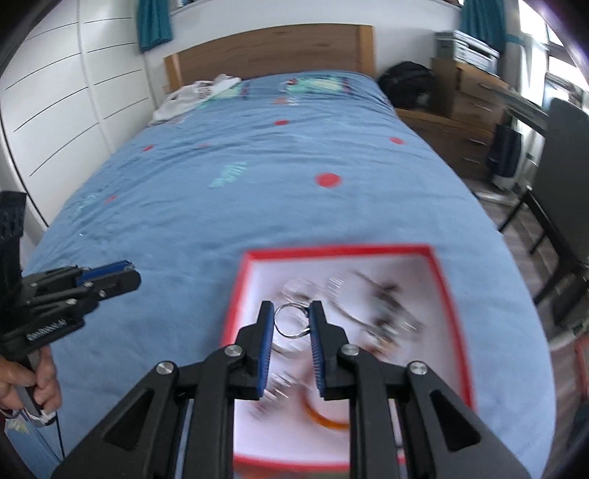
how much further is the spot at pixel (317, 150) than the spot at pixel (253, 389) from the cam
Roughly is fine. Reply in plain English.
Seen from the camera, the spot at pixel (317, 150) lies further off than the spot at pixel (253, 389) by about 41cm.

how much further is the spot at pixel (341, 108) than the spot at pixel (357, 171) from the cam
Roughly is fine. Reply in plain English.
Seen from the camera, the spot at pixel (341, 108) lies further off than the spot at pixel (357, 171) by about 34cm.

how much further is the spot at pixel (199, 130) than the spot at pixel (296, 426) from the cam
Roughly is fine. Reply in plain English.
Seen from the camera, the spot at pixel (199, 130) lies further off than the spot at pixel (296, 426) by about 56cm.

How far into the scene is the spot at pixel (321, 207), counting from the camera? Roughly is fine. Reply in plain English.
From where the picture was taken, the spot at pixel (321, 207) is about 33cm away.

